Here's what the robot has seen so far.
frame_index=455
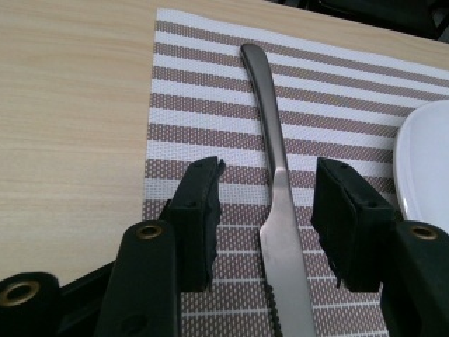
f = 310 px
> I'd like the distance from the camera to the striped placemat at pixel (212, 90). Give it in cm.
19.1 cm.
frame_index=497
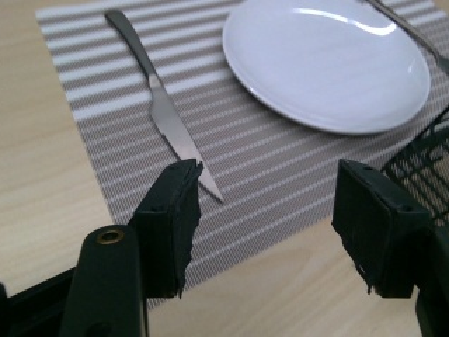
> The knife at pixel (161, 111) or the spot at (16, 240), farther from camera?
The knife at pixel (161, 111).
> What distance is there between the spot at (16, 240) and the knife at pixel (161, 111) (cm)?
13.2 cm.
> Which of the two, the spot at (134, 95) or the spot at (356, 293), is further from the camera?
The spot at (134, 95).
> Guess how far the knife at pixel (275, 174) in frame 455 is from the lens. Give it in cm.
16.5 cm.
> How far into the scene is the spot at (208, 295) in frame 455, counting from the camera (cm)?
12.9 cm.
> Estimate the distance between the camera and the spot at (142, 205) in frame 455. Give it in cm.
14.3 cm.
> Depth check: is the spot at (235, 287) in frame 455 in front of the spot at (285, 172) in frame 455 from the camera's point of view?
Yes.
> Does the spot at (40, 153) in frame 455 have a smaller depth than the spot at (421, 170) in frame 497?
Yes.
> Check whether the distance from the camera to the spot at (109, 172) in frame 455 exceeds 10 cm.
Yes.
